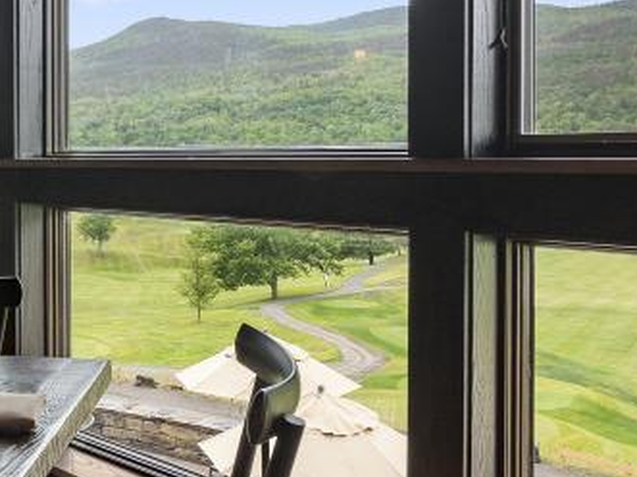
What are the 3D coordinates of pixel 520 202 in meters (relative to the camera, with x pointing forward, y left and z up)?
(2.06, -0.37, 0.07)

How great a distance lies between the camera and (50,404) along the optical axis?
1.59 meters

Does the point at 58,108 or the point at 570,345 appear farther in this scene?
the point at 58,108

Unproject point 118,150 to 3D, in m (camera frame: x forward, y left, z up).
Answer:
(3.13, 0.64, 0.28)

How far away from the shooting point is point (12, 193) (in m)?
3.26

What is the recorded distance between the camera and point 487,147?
2.17 metres

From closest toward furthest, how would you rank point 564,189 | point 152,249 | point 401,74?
1. point 564,189
2. point 401,74
3. point 152,249

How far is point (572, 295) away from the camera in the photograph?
218cm

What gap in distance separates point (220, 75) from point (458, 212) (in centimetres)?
98

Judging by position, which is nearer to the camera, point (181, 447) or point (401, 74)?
point (401, 74)

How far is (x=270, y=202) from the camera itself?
8.22ft

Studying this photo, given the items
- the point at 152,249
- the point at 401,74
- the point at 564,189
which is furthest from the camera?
the point at 152,249

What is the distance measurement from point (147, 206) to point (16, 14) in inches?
36.7

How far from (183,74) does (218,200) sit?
526 mm

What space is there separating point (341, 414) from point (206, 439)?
562 mm

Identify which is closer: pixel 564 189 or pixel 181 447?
pixel 564 189

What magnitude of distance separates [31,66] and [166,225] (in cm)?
81

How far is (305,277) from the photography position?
8.87 ft

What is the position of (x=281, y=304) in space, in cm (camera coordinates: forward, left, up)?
(276, 11, -18)

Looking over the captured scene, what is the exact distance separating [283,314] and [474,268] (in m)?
0.73

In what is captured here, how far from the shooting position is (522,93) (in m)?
2.17

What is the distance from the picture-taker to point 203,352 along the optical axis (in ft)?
9.74

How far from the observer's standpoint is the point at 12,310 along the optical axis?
88.0 inches
